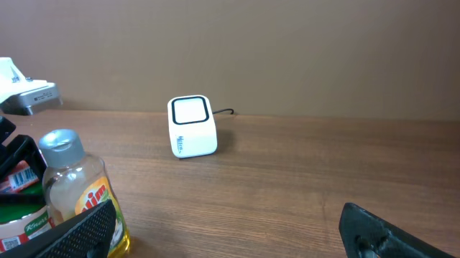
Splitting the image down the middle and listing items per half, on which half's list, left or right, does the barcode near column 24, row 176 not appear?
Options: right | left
right
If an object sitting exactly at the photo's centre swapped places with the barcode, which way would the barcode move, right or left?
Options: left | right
right
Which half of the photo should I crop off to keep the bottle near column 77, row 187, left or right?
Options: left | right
right
